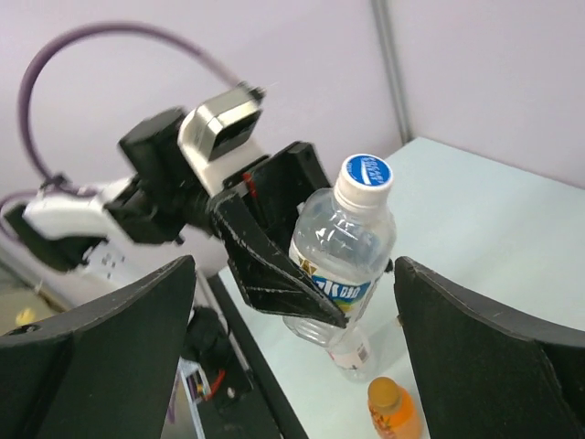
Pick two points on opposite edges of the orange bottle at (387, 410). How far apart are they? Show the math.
True size ~ 5.8 cm
Endpoints: (371, 416), (413, 403)
Size in pixels = sqrt((413 - 371)**2 + (416 - 403)**2) = 44 px
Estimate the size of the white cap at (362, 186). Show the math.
True size ~ 3.3 cm
Endpoints: (354, 211), (373, 156)
Size in pixels = sqrt((373 - 354)**2 + (211 - 156)**2) = 58 px
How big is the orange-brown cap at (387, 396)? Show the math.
True size ~ 4.0 cm
Endpoints: (368, 396), (400, 396)
Size in pixels = 400 - 368 = 32 px
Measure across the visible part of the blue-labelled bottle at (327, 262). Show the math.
True size ~ 6.2 cm
Endpoints: (291, 257), (383, 270)
Size in pixels = sqrt((383 - 291)**2 + (270 - 257)**2) = 93 px
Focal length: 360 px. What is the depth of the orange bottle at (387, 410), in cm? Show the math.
Distance from the camera = focal length * true size / size in pixels = 360 * 5.8 / 44 = 47.5 cm
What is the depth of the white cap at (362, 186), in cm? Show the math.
Distance from the camera = focal length * true size / size in pixels = 360 * 3.3 / 58 = 20.5 cm
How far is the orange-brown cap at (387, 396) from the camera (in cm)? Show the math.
Distance from the camera = focal length * true size / size in pixels = 360 * 4.0 / 32 = 45.0 cm
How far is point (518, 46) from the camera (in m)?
0.658
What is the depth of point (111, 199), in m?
0.389
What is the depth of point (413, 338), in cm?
12.3
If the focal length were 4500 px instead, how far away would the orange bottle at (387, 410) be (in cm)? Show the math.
Distance from the camera = focal length * true size / size in pixels = 4500 * 5.8 / 44 = 593.2 cm
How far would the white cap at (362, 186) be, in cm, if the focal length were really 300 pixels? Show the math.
Distance from the camera = focal length * true size / size in pixels = 300 * 3.3 / 58 = 17.1 cm
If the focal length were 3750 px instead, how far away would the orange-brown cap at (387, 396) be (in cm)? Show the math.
Distance from the camera = focal length * true size / size in pixels = 3750 * 4.0 / 32 = 468.8 cm
